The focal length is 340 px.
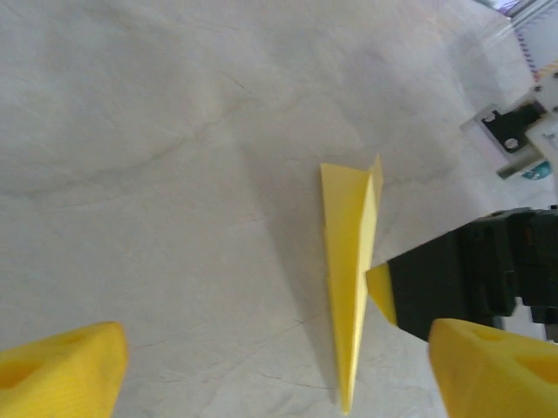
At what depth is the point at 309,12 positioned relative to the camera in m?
0.354

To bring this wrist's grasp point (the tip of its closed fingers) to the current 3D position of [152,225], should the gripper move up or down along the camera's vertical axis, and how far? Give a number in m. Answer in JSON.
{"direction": "up", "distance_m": 0.025}

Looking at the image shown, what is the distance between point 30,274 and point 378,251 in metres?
0.251

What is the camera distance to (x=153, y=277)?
0.676 feet

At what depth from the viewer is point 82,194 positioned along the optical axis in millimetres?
201

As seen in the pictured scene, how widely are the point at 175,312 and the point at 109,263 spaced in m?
0.048

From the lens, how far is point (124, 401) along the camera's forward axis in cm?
18.0

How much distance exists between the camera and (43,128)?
201 millimetres

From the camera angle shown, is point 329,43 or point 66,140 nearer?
point 66,140

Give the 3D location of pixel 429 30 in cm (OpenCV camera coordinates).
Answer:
(21.6, -24.9, 47.1)

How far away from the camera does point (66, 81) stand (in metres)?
0.216

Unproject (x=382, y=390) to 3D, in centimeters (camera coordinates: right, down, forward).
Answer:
(8.2, 13.8, 25.9)

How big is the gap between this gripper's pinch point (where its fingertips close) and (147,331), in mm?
131

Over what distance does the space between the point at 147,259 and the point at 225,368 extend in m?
0.083

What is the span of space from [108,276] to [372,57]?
0.351 m

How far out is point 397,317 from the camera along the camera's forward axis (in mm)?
178

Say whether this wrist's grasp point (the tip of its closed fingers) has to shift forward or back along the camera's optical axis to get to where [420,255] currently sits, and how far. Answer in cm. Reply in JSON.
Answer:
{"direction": "forward", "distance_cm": 7.4}

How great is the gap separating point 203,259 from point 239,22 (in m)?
0.215

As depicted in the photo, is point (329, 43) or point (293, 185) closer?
point (293, 185)

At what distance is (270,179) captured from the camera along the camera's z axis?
10.54 inches

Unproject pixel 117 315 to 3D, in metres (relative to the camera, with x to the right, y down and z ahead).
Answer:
(-0.088, 0.059, 0.191)

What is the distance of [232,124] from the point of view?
267 mm

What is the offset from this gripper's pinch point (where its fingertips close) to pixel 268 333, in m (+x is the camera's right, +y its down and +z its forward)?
(-0.004, 0.048, 0.137)

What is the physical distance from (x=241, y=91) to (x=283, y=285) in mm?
159

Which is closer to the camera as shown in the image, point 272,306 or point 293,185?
point 272,306

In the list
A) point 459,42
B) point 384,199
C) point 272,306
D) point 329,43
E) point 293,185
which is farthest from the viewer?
point 459,42

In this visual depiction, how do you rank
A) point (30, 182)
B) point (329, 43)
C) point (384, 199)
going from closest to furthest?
point (30, 182)
point (384, 199)
point (329, 43)
